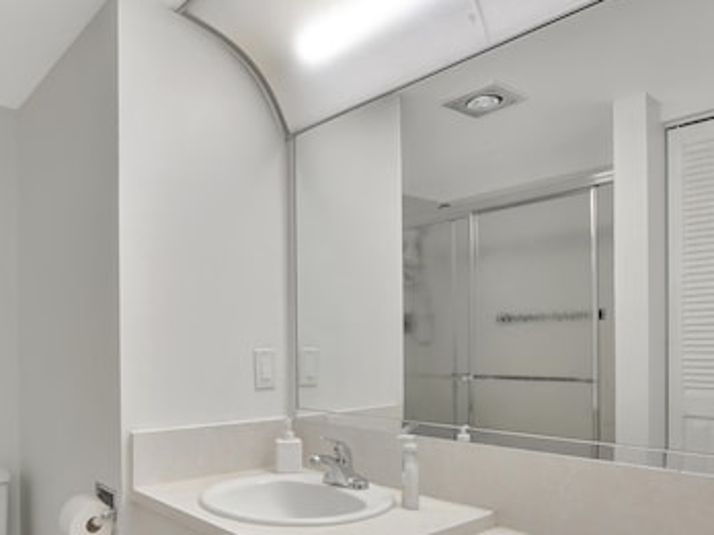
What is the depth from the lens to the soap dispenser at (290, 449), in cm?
186.8
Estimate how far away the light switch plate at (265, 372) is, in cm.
202.5
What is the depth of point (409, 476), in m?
1.503
